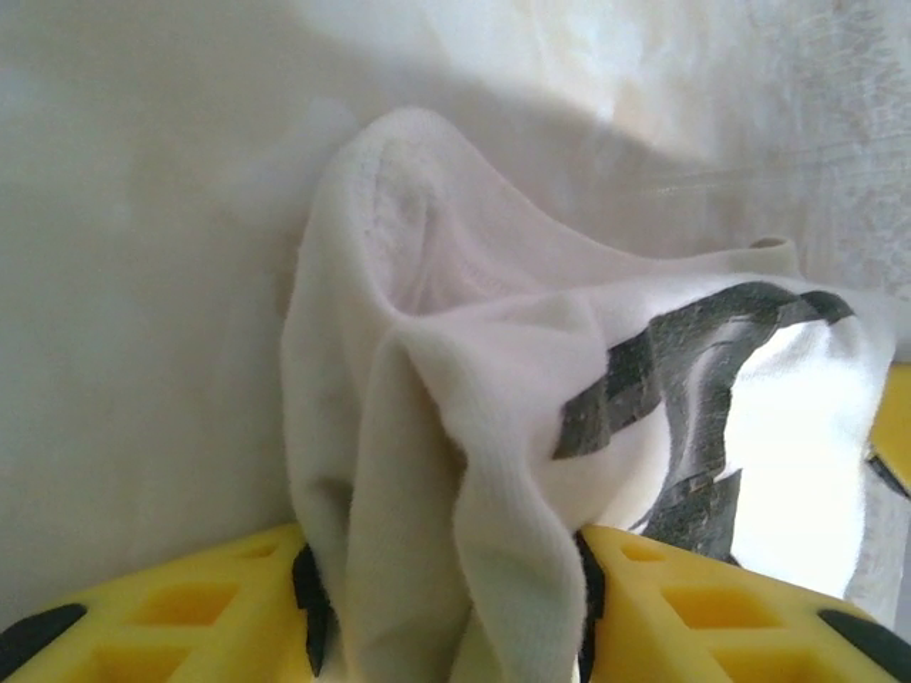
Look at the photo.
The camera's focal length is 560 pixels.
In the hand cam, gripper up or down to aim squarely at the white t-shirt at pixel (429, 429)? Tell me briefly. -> Shift up, then it points at the white t-shirt at pixel (429, 429).
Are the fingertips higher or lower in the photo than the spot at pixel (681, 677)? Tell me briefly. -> The fingertips are higher in the photo.
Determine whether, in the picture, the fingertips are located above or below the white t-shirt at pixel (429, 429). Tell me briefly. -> In the picture, the fingertips are below the white t-shirt at pixel (429, 429).
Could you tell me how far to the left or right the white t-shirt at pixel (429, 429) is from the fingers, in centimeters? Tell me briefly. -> Looks like 0.3 cm left.
